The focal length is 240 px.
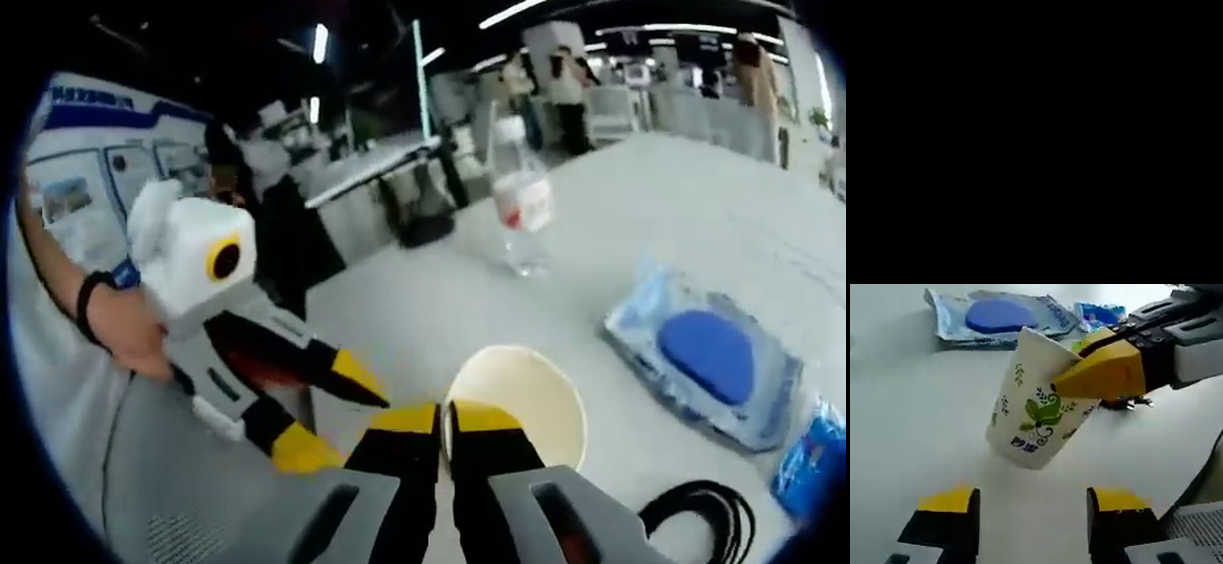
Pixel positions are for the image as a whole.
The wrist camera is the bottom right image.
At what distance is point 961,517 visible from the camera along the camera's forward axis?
88 mm

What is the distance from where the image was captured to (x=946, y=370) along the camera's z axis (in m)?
0.231

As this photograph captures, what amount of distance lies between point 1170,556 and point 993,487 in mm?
147

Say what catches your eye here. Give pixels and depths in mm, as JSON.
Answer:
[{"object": "small blue pouch", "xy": [1100, 314], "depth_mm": 390}, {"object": "blue packet", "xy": [1000, 319], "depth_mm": 294}, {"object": "white paper cup", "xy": [1033, 416], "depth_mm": 144}]

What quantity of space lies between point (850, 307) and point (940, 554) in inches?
14.25

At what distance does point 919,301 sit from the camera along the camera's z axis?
291 millimetres

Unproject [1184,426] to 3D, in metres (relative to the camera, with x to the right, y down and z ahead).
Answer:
(0.208, 0.011, 0.294)

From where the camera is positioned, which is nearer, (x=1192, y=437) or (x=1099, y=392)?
(x=1099, y=392)

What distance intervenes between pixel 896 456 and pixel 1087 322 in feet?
1.127

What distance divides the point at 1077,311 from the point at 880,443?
0.332m

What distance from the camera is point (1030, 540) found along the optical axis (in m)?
0.162

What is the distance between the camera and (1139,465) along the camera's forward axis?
0.762ft

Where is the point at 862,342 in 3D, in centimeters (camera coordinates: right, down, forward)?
(-20.4, -8.6, 21.4)

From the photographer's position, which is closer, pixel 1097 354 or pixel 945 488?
pixel 1097 354

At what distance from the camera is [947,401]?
210 millimetres

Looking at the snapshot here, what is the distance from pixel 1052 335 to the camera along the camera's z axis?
0.317m

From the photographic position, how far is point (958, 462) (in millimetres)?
181

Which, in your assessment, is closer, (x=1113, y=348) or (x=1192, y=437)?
(x=1113, y=348)
